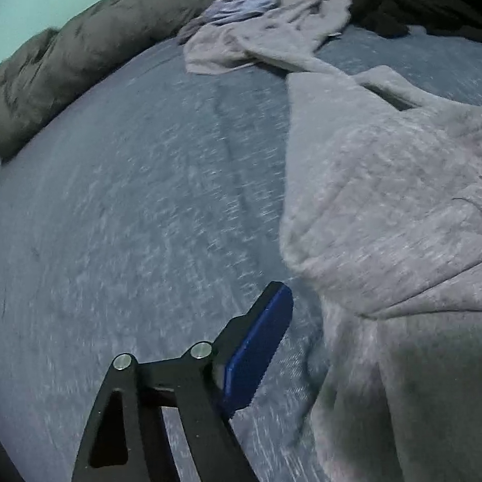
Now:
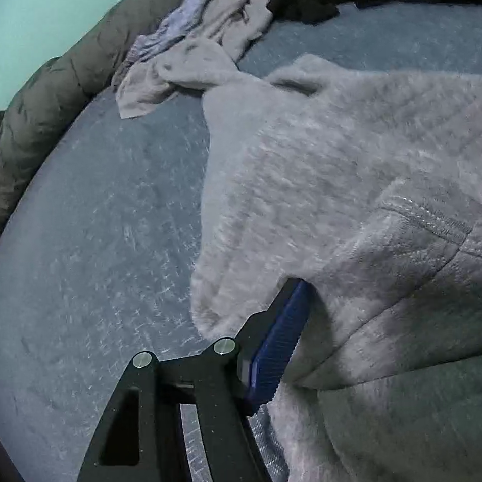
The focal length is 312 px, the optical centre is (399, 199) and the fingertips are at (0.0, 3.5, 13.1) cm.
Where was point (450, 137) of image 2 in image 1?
out of view
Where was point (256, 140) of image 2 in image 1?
[369, 127]
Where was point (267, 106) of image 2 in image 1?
[360, 102]
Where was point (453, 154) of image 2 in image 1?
out of view
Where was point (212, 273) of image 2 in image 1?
[306, 216]
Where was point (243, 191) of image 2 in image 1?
[349, 161]
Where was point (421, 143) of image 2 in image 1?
out of view
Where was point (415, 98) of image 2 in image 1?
out of view
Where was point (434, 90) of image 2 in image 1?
out of view
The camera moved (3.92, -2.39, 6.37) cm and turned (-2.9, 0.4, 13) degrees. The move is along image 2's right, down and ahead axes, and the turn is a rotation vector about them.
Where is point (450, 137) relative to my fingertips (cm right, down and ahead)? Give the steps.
Same point in image 1: out of view, so can't triangulate
Depth by eye ≈ 16.4 cm
Right of the camera ≈ 2.8 cm
Down from the camera ≈ -3.4 cm
From the fingertips = (right, down, depth) - fingertips = (2.8, -3.4, 16.4) - (0.0, 3.5, 13.1) = (2.8, -6.9, 3.3) cm
Between the fingers? no
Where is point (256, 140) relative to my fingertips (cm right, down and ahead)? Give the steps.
Same point in image 1: (369, 127)
Lens distortion: too large to triangulate
Depth by eye ≈ 14.7 cm
Right of the camera ≈ -7.3 cm
Down from the camera ≈ -3.1 cm
From the fingertips = (right, down, depth) - fingertips = (-7.3, -3.1, 14.7) - (0.0, 3.5, 13.1) = (-7.3, -6.6, 1.6) cm
Between the fingers? no
